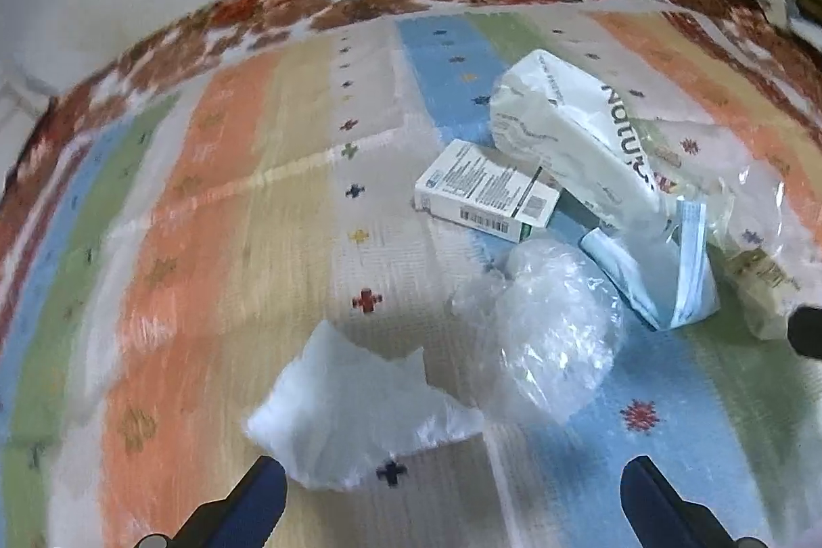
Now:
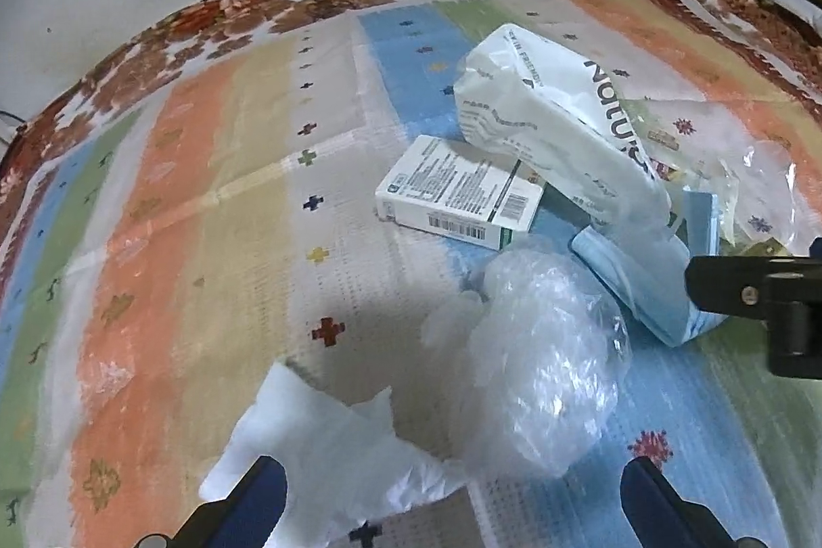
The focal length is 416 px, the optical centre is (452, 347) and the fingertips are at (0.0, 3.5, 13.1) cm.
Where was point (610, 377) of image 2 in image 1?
[607, 345]
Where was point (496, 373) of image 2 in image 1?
[514, 332]
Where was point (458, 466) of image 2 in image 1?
[477, 412]
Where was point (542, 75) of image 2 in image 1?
[565, 96]
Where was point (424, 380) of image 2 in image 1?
[452, 340]
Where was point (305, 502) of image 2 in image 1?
[338, 441]
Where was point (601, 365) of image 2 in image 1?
[599, 333]
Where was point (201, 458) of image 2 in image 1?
[242, 405]
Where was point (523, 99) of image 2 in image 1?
[548, 116]
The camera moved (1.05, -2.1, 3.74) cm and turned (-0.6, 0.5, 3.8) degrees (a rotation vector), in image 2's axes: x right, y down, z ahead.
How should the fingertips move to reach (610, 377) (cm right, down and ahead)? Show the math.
In image 1: (607, 345)
Lens distortion: too large to triangulate
Depth by eye ≈ 16.7 cm
Right of the camera ≈ 6.7 cm
Down from the camera ≈ 1.3 cm
From the fingertips = (right, down, depth) - fingertips = (6.7, 1.3, 16.7) - (0.0, 3.5, 13.1) = (6.7, -2.2, 3.6) cm
If I closed now, would that point be between the fingertips? no
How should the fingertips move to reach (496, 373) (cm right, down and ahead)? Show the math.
In image 1: (514, 332)
Lens distortion: small
Without the rotation = (514, 332) rotated by (0.6, -0.5, -3.8) degrees = (509, 324)
Shift in y = 324 - 373 = -49 px
Pixels from centre = 324 - 347 = -23 px
Depth = (focal length × move down - pixels from centre × move ahead) / shift = (416 × (-2.1) - (-23) × 3.74) / (-49) = (-873.6 - (-86.02)) / (-49) = -787.58 / (-49) = 16.1 cm
Right of the camera = (x - centre x) × depth / focal length = (496 - 452) × 16.1 / 416 = 1.7 cm
Down from the camera = (y - centre y) × depth / focal length = (373 - 347) × 16.1 / 416 = 1.0 cm
From the fingertips = (right, down, depth) - fingertips = (1.7, 1.0, 16.1) - (0.0, 3.5, 13.1) = (1.7, -2.5, 3.0) cm
If I closed now, would that point be between the fingertips? no
